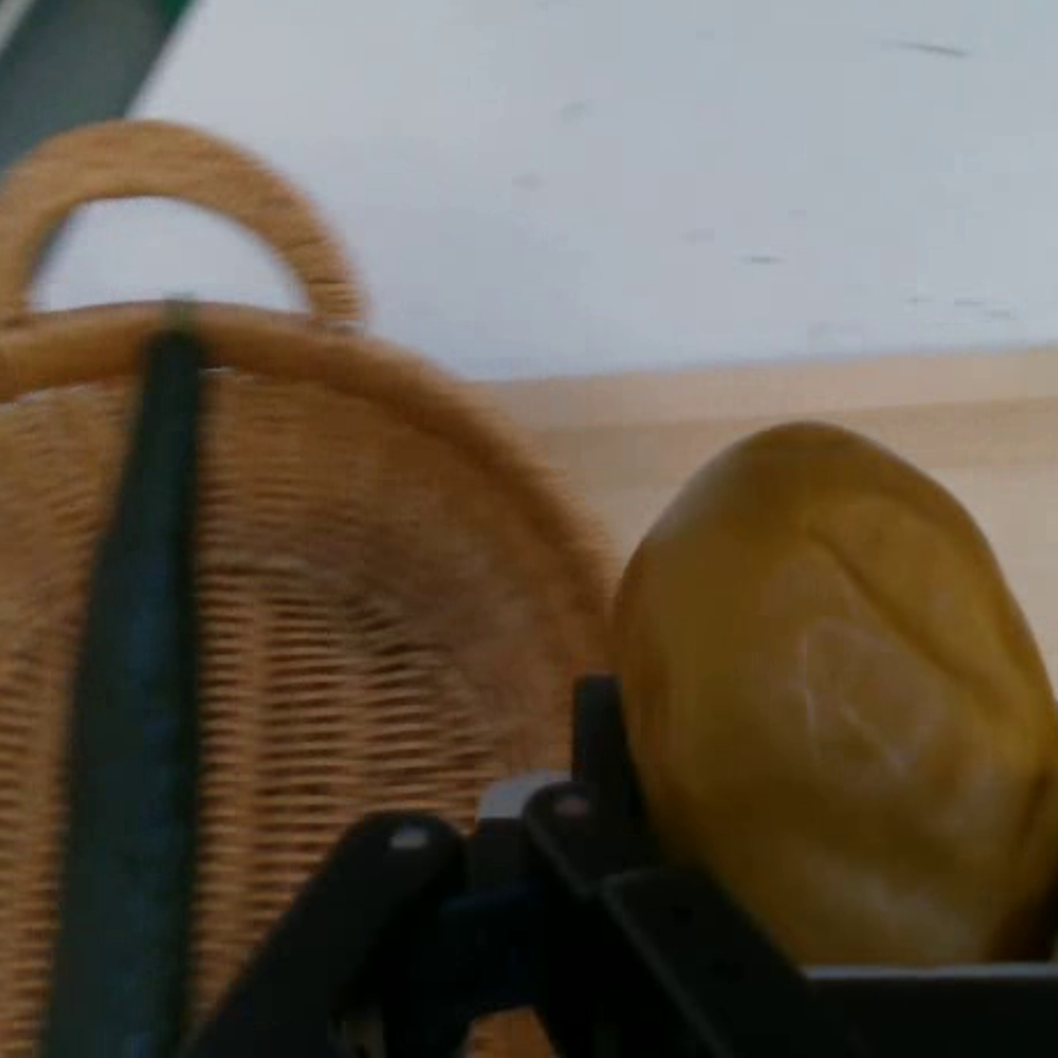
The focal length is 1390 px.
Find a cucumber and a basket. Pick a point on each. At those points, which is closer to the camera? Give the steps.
Cucumber: pixel (121, 964), depth ~ 32.0 cm
Basket: pixel (406, 584), depth ~ 40.2 cm
Comparison: 32.0 < 40.2
Closer to the camera: cucumber
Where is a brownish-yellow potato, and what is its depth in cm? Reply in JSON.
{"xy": [842, 718], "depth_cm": 14.0}
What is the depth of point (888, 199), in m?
0.505
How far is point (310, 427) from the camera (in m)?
0.397
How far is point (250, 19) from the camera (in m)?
0.572
